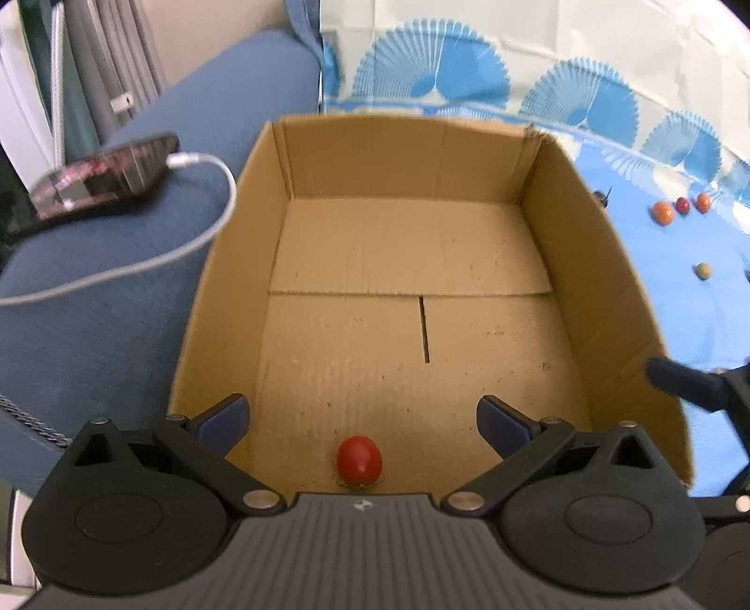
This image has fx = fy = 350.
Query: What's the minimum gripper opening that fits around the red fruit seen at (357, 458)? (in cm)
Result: About 2.9 centimeters across.
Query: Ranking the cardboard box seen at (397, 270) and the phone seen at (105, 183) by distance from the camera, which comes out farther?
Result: the cardboard box
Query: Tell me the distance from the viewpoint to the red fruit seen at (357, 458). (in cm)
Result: 20.5 centimeters from the camera.
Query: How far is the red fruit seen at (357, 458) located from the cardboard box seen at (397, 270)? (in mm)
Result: Estimated: 178 millimeters.
